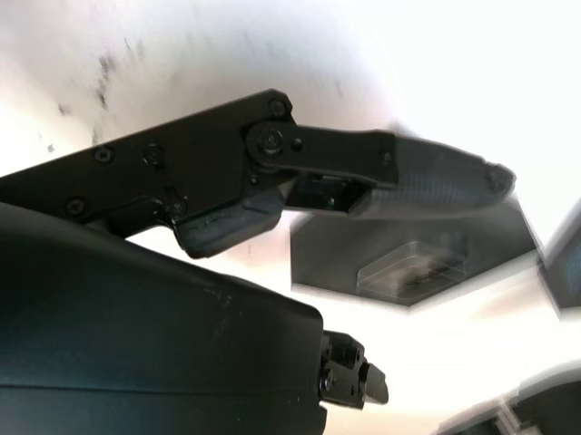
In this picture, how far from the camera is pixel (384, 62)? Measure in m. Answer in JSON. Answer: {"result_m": 0.12}
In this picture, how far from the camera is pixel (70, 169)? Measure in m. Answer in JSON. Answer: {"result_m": 0.07}
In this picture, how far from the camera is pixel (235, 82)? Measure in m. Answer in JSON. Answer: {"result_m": 0.13}
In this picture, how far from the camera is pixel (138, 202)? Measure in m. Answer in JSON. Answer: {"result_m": 0.07}
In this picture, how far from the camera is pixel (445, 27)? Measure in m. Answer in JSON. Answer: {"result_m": 0.11}
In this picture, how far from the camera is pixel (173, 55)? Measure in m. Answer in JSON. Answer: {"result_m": 0.12}
